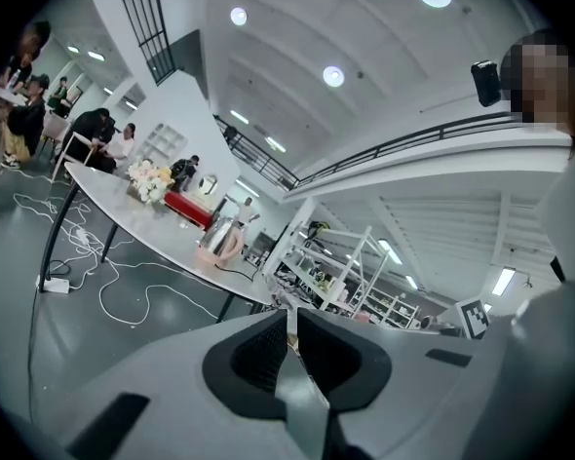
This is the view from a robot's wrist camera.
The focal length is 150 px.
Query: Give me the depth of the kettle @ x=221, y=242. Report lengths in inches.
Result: It's 23.2 inches away.
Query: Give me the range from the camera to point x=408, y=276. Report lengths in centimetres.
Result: The camera is 382.7 centimetres from point x=408, y=276.
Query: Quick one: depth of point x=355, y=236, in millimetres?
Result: I'd say 1825 millimetres.
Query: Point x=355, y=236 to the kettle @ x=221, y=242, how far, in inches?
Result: It comes to 66.7 inches.
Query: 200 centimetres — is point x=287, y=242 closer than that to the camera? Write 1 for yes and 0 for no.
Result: 0
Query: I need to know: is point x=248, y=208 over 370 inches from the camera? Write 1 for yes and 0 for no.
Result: 0
